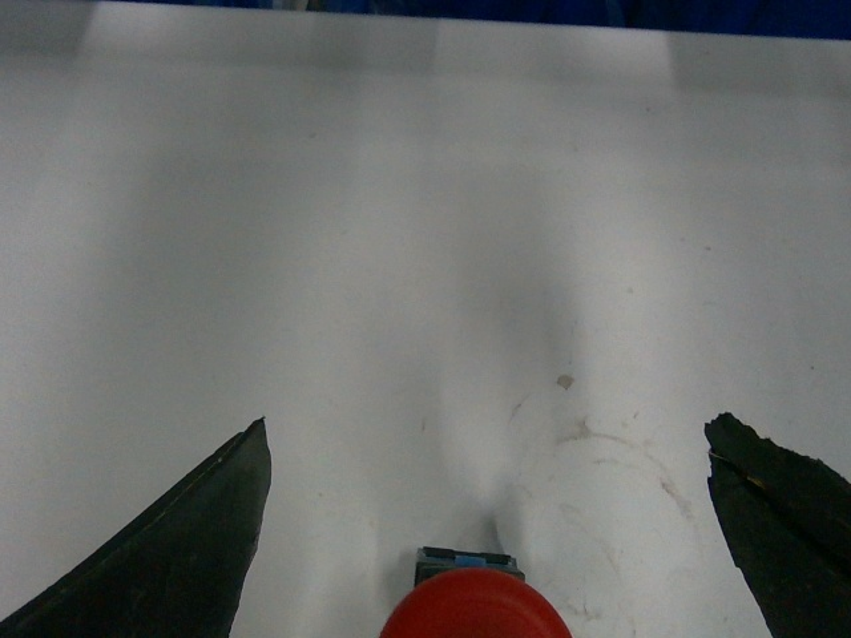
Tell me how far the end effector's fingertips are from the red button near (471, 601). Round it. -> 3 cm
